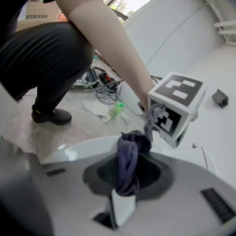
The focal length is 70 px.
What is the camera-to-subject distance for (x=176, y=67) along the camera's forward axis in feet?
2.788

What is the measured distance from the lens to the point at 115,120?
0.778m

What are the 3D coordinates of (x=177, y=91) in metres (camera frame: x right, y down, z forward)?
(0.073, -0.033, 0.065)

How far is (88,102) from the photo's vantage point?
2.220ft

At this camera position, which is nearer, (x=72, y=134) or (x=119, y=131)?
(x=72, y=134)

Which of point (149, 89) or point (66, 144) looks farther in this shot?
point (66, 144)

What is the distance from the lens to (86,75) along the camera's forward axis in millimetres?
729

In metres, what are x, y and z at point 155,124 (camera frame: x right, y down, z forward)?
(0.070, 0.013, 0.116)

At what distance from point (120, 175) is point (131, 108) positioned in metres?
0.976

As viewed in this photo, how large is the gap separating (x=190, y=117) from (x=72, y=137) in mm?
602

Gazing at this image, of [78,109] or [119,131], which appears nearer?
[78,109]

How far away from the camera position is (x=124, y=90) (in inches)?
35.69

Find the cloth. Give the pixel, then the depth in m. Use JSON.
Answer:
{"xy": [130, 157], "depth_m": 0.086}

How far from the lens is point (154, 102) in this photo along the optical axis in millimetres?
92

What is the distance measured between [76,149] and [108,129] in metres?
0.577

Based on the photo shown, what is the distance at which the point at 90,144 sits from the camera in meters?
0.118

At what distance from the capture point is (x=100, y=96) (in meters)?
0.804

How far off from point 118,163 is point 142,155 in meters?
0.035
